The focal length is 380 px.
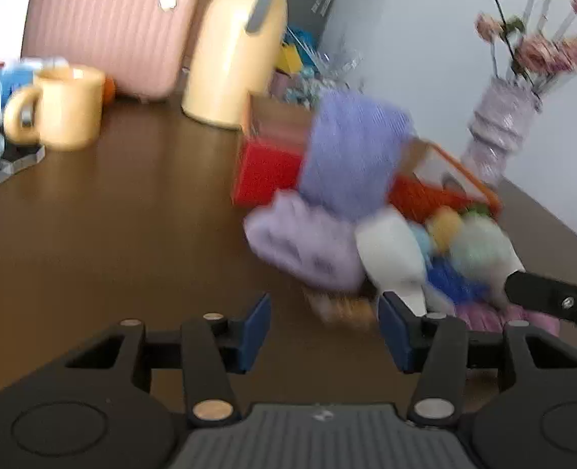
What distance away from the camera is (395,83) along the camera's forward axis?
1.664 m

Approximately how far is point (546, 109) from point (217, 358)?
1077 millimetres

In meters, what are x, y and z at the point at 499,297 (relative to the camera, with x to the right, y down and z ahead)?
(0.210, 0.067, 0.337)

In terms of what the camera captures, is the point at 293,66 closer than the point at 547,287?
No

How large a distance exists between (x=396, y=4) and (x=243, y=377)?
2.086 metres

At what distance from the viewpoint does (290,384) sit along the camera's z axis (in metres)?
0.221

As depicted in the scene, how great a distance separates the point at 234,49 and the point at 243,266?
1.240ft

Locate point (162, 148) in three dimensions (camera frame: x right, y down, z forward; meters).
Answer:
(-0.161, -0.106, 0.455)

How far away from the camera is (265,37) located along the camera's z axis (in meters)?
0.530

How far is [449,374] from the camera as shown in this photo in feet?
0.225

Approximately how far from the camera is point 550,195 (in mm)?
796

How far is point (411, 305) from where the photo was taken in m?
0.287

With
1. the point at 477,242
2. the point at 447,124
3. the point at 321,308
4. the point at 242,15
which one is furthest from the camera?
the point at 447,124

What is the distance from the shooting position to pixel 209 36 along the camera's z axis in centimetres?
52.6

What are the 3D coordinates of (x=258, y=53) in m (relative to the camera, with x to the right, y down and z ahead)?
(-0.052, -0.279, 0.540)

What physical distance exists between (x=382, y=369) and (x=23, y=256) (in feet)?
0.898

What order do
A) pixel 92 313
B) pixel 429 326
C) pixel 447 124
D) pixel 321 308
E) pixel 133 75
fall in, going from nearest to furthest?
pixel 429 326
pixel 92 313
pixel 321 308
pixel 133 75
pixel 447 124

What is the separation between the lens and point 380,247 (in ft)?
0.907

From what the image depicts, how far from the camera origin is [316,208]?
12.84 inches

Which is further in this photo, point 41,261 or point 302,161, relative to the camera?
point 302,161

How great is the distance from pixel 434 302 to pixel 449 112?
1178 mm

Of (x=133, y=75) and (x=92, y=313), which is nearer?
(x=92, y=313)

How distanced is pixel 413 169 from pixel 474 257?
1.173ft
